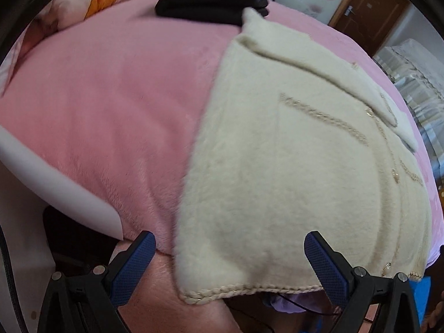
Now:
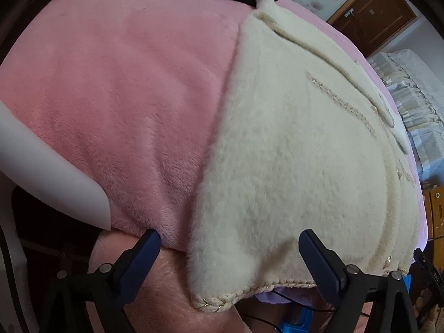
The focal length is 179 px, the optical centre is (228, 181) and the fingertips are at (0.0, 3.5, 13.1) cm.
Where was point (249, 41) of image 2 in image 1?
[222, 76]
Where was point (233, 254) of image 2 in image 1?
[207, 258]
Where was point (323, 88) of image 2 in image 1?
[299, 105]
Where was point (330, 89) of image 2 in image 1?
[307, 104]
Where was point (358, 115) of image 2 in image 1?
[341, 124]
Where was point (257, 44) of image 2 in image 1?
[228, 77]
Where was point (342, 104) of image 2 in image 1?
[320, 117]
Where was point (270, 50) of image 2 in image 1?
[243, 79]
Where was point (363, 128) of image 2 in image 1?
[347, 137]
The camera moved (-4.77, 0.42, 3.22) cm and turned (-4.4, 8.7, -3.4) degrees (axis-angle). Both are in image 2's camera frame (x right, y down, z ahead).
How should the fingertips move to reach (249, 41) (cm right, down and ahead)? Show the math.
Match in image 1: (222, 76)
Lens distortion: too large to triangulate
Depth ≈ 14.8 cm
Right of the camera ≈ 2.3 cm
Down from the camera ≈ -15.1 cm
Offset = (right, down, depth) − fingertips = (2.3, -15.1, 14.8) − (0.0, 3.5, 13.1) = (2.3, -18.6, 1.7) cm
Would closing now pinch that exact spot? no
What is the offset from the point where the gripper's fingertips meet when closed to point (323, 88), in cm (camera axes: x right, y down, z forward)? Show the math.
Match in image 1: (299, 105)
Lens distortion: too large to triangulate
Depth ≈ 16.8 cm
Right of the camera ≈ 11.3 cm
Down from the camera ≈ -11.1 cm
Offset = (right, down, depth) − fingertips = (11.3, -11.1, 16.8) − (0.0, 3.5, 13.1) = (11.3, -14.6, 3.7) cm
Would closing now pinch that exact spot? no
